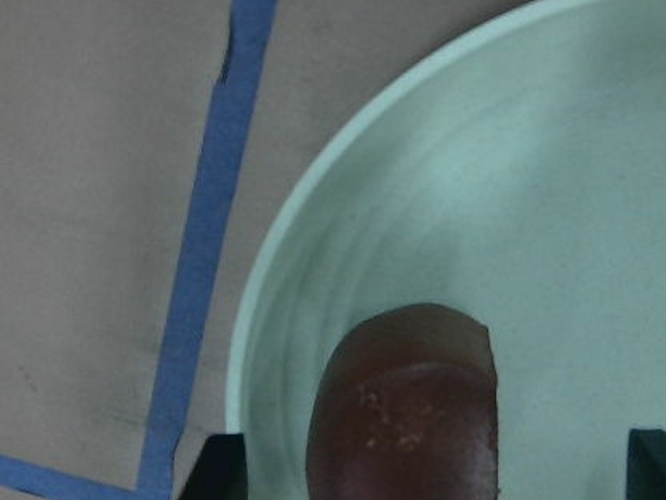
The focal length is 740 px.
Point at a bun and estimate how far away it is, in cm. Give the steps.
Position in the image: (404, 439)
Edge pixels: (308, 439), (497, 439)
Apparent size = 497 − 308 = 189 px
Real size ≈ 4.0 cm
Depth = focal length × real size / apparent size = 740 × 4.0 / 189 = 15.7 cm
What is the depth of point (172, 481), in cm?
20.3
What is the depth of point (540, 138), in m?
0.17
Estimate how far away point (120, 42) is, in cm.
17.4
